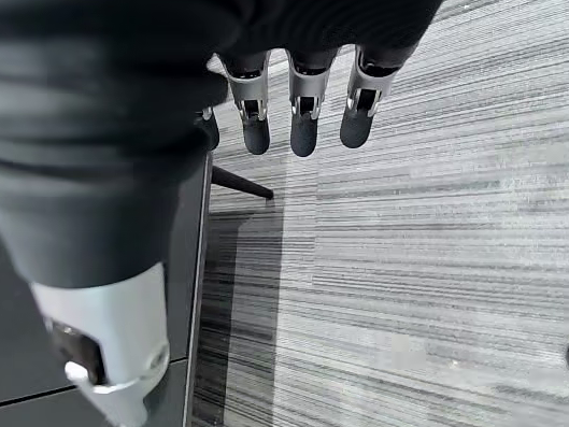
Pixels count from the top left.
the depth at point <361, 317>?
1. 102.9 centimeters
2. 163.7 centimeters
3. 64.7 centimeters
3.
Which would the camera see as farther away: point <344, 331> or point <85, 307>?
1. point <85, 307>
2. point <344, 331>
2.
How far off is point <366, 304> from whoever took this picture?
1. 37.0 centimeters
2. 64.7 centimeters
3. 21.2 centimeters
2.
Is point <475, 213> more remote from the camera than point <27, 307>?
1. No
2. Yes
2.
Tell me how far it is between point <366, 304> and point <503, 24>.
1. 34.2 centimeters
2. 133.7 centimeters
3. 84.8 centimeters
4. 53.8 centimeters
4.
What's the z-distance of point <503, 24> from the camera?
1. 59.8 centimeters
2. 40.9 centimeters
1.
